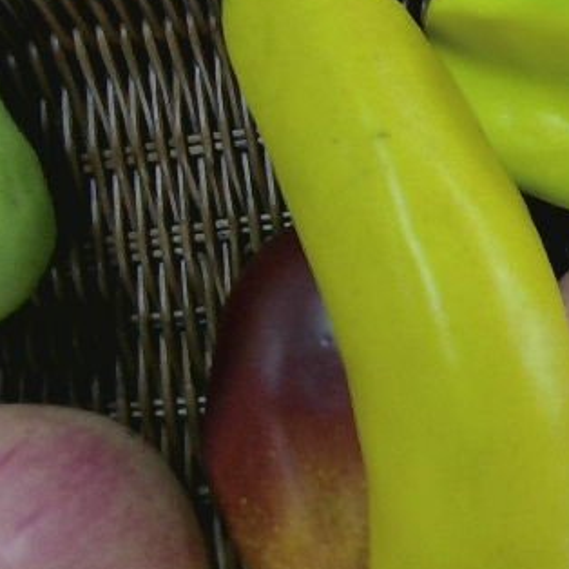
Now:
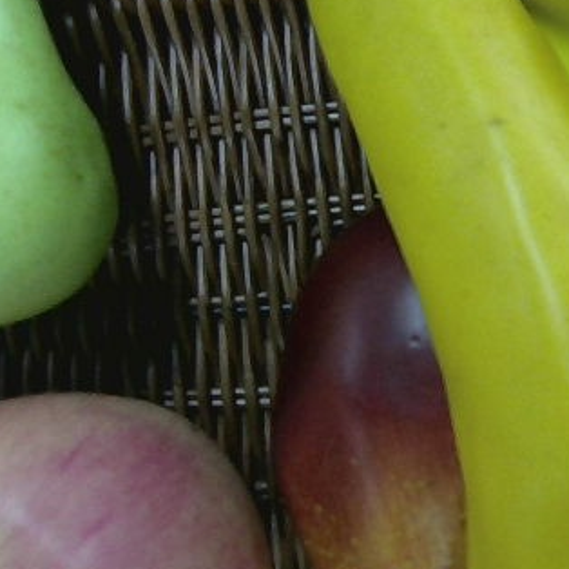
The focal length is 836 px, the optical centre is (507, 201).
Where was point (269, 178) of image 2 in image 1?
[203, 199]
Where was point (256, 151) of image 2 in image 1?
[190, 174]
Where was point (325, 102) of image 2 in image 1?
[253, 127]
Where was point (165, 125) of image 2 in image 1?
[104, 153]
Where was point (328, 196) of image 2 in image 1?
[260, 214]
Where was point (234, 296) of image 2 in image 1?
[173, 311]
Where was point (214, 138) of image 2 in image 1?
[151, 164]
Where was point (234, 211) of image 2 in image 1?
[171, 231]
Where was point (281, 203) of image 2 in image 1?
[216, 223]
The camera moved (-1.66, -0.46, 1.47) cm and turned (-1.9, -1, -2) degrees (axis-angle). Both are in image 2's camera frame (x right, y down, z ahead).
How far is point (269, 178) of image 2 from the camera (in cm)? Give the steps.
Match in image 1: (203, 199)
Lens distortion: small
With the camera's turn undone = (203, 199) rotated by (1.9, 1, 2) degrees = (220, 161)
Disparity in x = 220 - 269 = -49 px
Pixels from centre = 220 - 507 = -287 px
Depth = (focal length · move right - pixels from centre · move ahead) / disparity = (836 · (-1.66) - (-287) · 1.47) / (-49) = (-1387.76 - (-421.89)) / (-49) = -965.87 / (-49) = 19.7 cm
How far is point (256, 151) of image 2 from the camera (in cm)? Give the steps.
Match in image 1: (190, 174)
Lens distortion: small
With the camera's turn undone = (190, 174) rotated by (1.9, 1, 2) degrees = (208, 136)
Disparity in x = 208 - 256 = -48 px
Pixels from centre = 208 - 507 = -299 px
Depth = (focal length · move right - pixels from centre · move ahead) / disparity = (836 · (-1.66) - (-299) · 1.47) / (-48) = (-1387.76 - (-439.53)) / (-48) = -948.23 / (-48) = 19.8 cm
